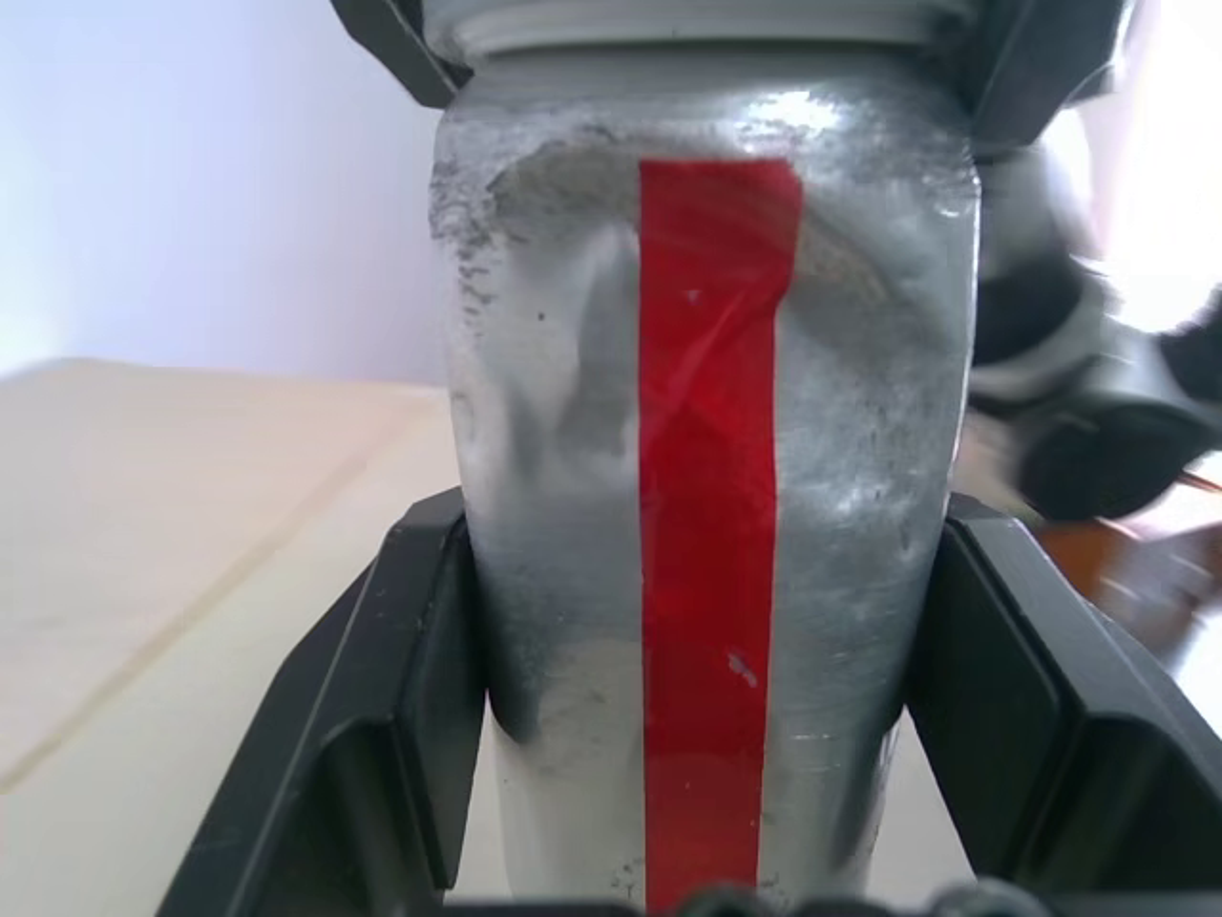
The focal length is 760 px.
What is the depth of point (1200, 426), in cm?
24.9
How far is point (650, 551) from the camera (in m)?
0.07
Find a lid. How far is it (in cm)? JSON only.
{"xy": [464, 29], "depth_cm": 6.1}
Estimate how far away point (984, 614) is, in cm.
6.7
